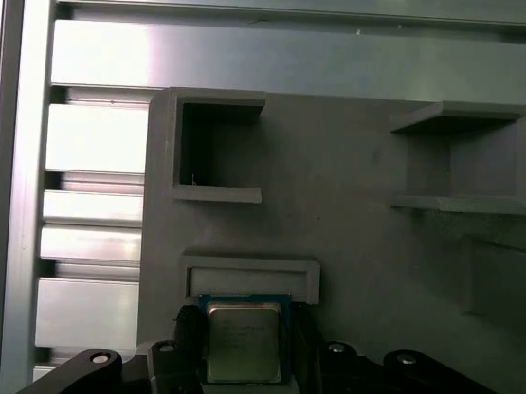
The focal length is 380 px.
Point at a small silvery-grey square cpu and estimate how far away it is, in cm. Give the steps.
Location: (244, 328)
Opposite edges: (208, 342), (279, 342)
Apparent span = 279 − 208 = 71 px
True span ≈ 2.6 cm
Depth = focal length × true span ÷ apparent span = 380 × 2.6 ÷ 71 = 13.9 cm
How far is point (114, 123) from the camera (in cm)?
17.3
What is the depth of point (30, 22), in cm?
17.5
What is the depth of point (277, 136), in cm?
16.7
